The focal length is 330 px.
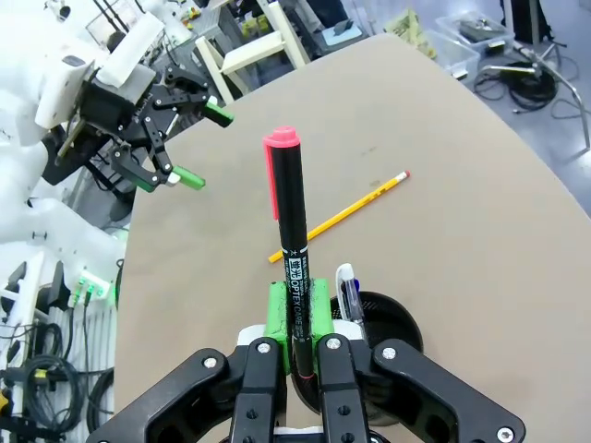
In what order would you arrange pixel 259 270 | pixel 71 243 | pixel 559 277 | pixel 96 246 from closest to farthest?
pixel 559 277
pixel 259 270
pixel 71 243
pixel 96 246

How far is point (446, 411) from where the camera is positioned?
0.069 meters

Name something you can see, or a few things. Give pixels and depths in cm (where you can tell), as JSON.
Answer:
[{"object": "marker", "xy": [291, 239]}, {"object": "whitish pen", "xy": [349, 291], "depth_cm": 20.1}]

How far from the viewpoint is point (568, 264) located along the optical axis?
233mm

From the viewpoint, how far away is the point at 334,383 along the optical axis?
0.268ft

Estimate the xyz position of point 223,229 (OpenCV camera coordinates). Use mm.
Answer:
(-98, 1, 439)

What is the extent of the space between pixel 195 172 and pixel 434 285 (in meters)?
0.422

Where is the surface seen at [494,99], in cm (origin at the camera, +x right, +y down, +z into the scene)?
(106.0, -69.4, 148.2)

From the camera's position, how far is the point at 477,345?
0.783 ft

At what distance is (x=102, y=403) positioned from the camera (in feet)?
1.661

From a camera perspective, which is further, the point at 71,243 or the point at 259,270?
the point at 71,243

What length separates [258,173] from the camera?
0.475 meters

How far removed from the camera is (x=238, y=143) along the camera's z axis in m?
0.540

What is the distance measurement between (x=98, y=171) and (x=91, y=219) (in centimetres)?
42.3

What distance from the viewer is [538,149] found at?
121.7 centimetres

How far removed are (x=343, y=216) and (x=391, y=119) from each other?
168mm

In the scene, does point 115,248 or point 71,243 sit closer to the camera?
point 71,243

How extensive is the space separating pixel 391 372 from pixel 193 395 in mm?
55
